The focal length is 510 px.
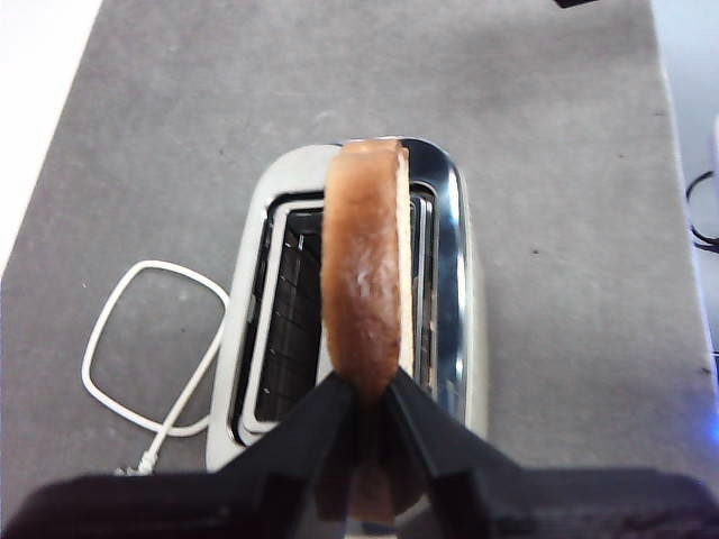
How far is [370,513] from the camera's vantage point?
121 mm

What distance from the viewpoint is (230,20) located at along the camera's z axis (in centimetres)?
74.5

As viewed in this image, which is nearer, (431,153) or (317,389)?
(317,389)

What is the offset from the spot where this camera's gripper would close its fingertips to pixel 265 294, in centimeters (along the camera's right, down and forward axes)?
(-6.9, -1.0, 21.0)

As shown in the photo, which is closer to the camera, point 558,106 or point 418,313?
point 418,313

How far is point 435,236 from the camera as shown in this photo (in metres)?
0.316

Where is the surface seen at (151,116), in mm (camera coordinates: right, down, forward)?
(-302, -215, 715)

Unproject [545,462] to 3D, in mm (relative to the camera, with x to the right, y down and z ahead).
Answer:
(144, 156, 417)

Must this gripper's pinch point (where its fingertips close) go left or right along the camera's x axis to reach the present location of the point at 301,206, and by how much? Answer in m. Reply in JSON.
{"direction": "left", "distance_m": 0.047}

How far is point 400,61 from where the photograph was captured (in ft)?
2.036

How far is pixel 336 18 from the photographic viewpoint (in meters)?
0.681

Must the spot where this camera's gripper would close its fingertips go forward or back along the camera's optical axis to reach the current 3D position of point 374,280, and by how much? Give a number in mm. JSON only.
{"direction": "back", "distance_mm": 28}

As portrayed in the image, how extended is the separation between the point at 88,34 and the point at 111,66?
0.122m

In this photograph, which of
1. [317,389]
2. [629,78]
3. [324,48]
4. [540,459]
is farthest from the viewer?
[324,48]

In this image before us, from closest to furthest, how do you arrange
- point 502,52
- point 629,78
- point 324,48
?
point 629,78, point 502,52, point 324,48

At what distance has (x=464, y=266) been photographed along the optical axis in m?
0.306

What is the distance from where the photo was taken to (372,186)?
4.39 inches

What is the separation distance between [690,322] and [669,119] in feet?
0.664

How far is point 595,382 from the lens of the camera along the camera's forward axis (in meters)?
0.428

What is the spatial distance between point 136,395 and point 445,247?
1.351ft

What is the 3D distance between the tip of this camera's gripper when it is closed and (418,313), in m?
0.170

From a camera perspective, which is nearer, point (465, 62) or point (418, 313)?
point (418, 313)

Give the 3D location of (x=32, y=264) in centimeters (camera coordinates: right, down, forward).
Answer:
(-44.2, -0.8, 67.4)

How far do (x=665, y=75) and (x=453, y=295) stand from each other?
387 mm

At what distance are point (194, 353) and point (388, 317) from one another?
0.491m

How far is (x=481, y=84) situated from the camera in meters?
0.572

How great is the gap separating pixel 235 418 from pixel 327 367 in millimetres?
77
